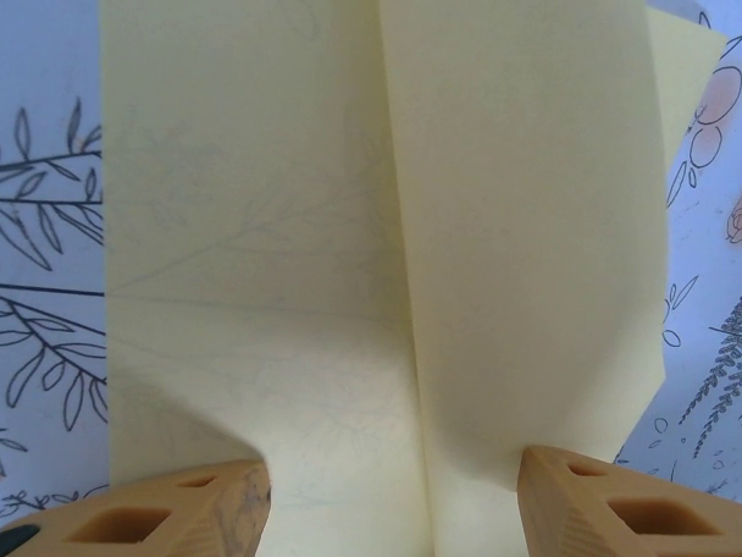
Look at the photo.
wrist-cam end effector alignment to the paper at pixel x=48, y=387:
0.049 m to the left / 0.030 m up
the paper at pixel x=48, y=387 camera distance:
0.068 m
